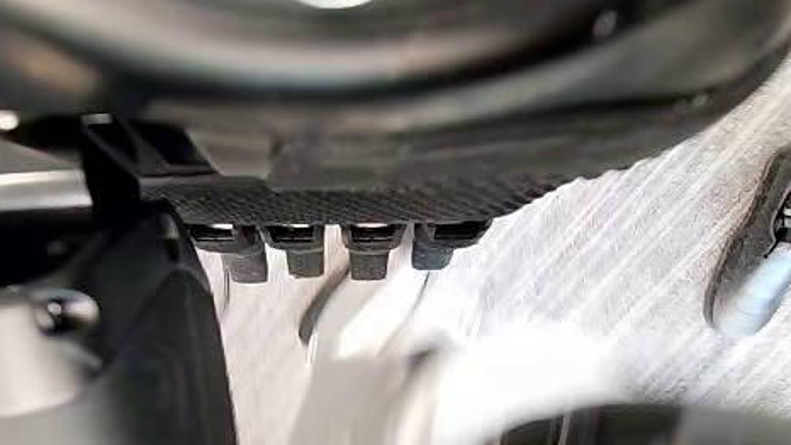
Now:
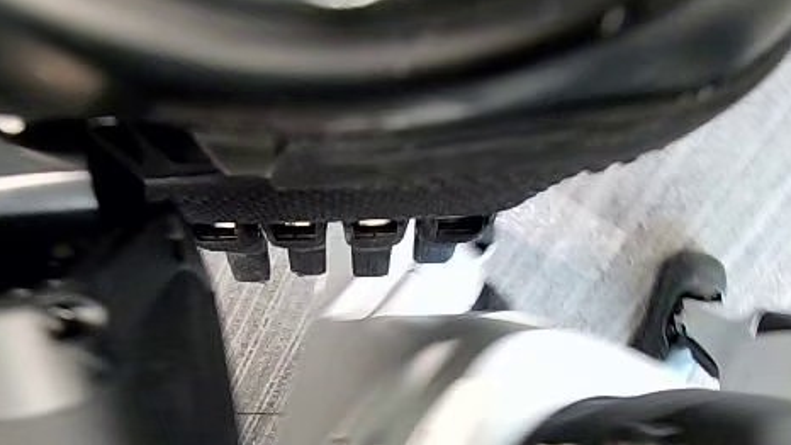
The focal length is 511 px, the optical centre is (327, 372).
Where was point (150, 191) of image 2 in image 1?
on the gripper
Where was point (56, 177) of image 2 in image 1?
moved
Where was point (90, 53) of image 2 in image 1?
on the gripper
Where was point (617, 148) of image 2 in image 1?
on the gripper
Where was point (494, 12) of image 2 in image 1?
on the gripper
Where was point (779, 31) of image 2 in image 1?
on the gripper
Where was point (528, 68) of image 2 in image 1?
on the gripper
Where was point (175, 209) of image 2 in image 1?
on the gripper
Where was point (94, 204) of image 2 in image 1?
on the gripper
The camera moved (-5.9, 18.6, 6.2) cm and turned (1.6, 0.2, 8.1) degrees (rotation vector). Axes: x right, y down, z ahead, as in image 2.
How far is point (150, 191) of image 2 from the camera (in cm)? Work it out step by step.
In image 1: it moves with the camera, so can't triangulate
Depth ≈ 6.8 cm
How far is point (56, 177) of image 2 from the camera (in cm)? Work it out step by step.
In image 1: it moved, so can't triangulate
Depth ≈ 5.1 cm
